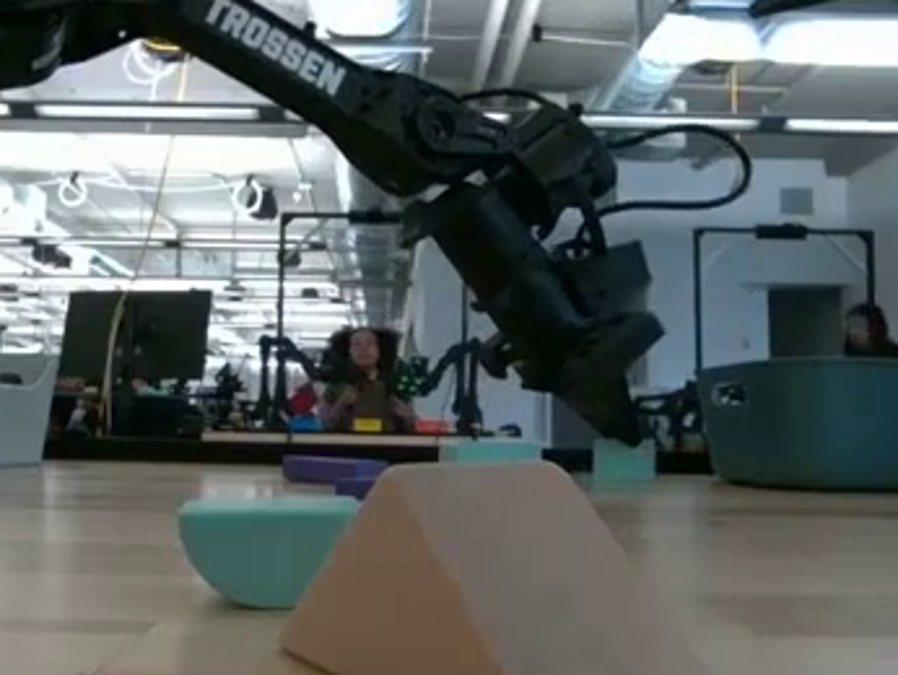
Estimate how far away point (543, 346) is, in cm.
55.2
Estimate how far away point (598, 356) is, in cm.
48.6
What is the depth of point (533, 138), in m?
0.570
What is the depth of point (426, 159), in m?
0.522
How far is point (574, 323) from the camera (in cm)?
55.3
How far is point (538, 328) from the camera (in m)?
0.551
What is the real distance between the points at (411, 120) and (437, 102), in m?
0.021
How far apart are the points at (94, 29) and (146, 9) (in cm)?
5.0
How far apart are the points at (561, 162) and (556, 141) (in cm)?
1.6
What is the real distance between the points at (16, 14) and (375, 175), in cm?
23.0
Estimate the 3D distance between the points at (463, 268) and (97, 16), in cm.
27.5
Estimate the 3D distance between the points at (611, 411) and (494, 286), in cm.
11.6
